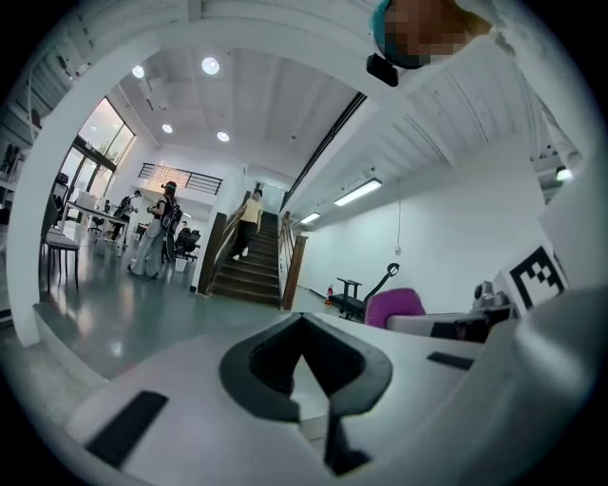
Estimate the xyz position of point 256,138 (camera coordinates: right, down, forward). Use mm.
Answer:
(-1888, -4280, 4944)

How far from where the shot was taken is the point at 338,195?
10.566 ft

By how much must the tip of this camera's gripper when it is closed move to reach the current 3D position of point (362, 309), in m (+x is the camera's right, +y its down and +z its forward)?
(0.753, 0.802, 1.534)

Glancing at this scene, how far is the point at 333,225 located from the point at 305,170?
1.730m

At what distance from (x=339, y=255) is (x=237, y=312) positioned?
251.2 centimetres

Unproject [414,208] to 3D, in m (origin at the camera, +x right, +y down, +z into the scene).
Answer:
(1.647, -0.506, 1.762)

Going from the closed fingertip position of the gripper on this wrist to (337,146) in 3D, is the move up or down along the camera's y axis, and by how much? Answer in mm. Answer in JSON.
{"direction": "up", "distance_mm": 1356}

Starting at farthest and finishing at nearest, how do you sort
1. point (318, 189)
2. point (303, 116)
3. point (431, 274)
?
point (303, 116) > point (318, 189) > point (431, 274)

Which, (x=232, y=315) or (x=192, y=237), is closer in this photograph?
(x=232, y=315)

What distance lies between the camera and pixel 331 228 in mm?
4103

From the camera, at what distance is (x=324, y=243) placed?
4252 millimetres

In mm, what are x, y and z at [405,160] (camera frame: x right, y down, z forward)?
(1517, -1212, 1681)

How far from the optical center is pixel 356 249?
2.874m

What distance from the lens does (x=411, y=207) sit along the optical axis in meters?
1.810

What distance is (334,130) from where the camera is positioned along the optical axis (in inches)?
91.28

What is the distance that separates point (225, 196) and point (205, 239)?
31.60 inches

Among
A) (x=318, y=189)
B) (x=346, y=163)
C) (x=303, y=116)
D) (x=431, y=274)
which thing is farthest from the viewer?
(x=303, y=116)

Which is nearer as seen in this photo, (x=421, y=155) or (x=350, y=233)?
(x=421, y=155)

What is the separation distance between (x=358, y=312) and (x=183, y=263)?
3.460 metres

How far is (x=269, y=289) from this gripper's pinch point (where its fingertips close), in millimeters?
2569

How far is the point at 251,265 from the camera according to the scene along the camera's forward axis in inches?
111.49

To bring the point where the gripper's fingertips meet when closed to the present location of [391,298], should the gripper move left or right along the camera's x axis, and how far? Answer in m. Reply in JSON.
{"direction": "right", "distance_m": 0.102}

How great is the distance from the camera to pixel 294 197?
371.1cm

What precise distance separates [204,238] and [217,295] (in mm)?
914

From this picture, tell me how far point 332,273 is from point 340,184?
2.086m

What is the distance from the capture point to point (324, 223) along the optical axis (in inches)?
179.65

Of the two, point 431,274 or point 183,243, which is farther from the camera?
point 183,243
